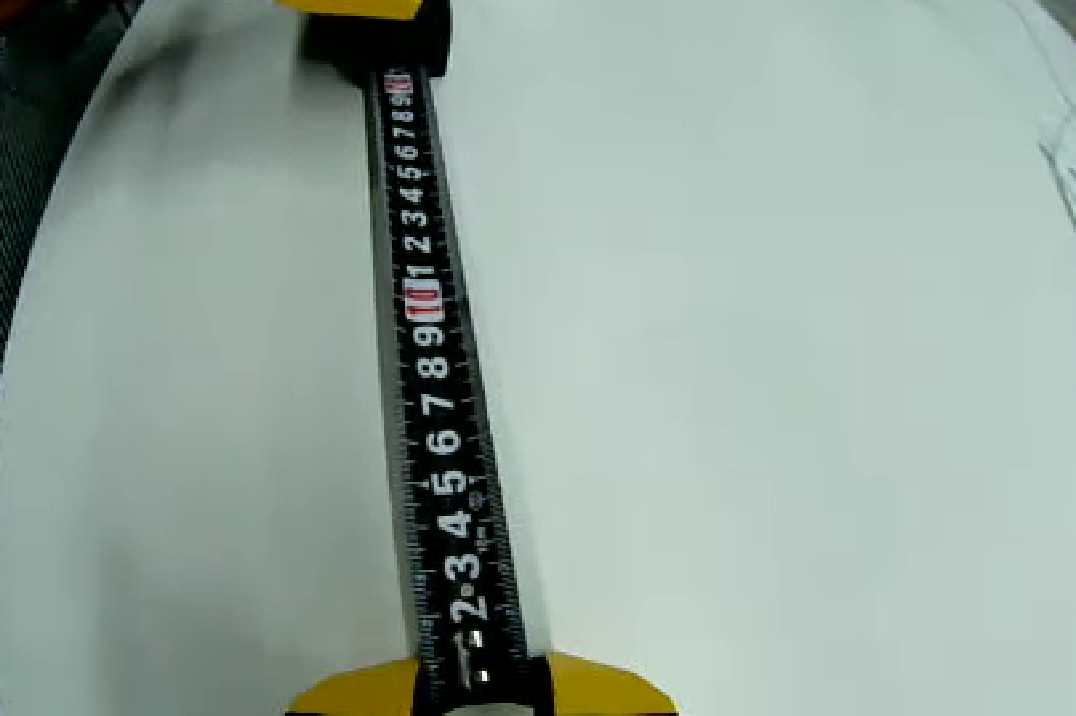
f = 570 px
Camera-to-tape measure at [451, 515] range? Reply in plain English.

Looks like 11.8 centimetres.

What's the tape measure at [451, 515]'s width? Reply in plain English.

Somewhere near 2.3 centimetres.

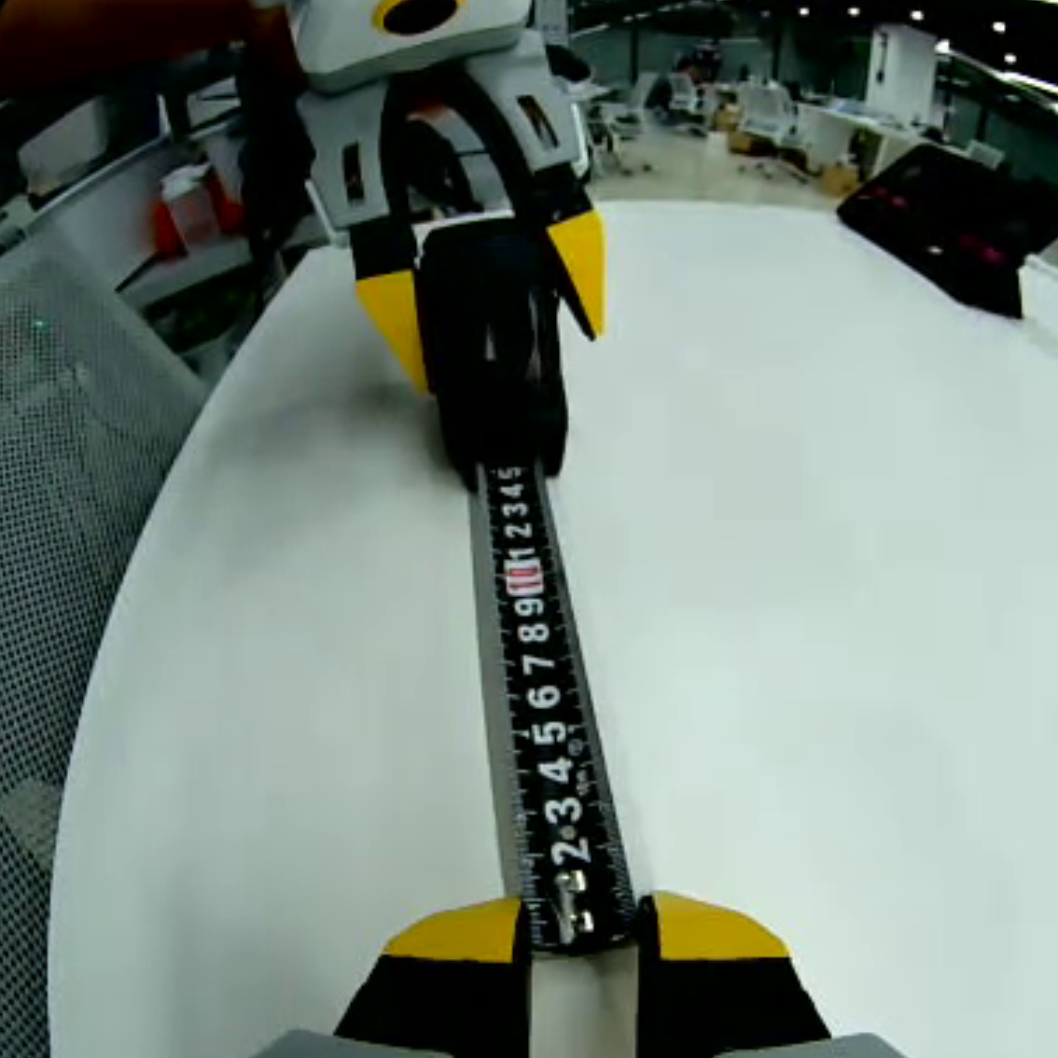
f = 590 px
Camera-to-tape measure at [575, 888] range? Reply in plain English.

Looks like 11.7 centimetres.

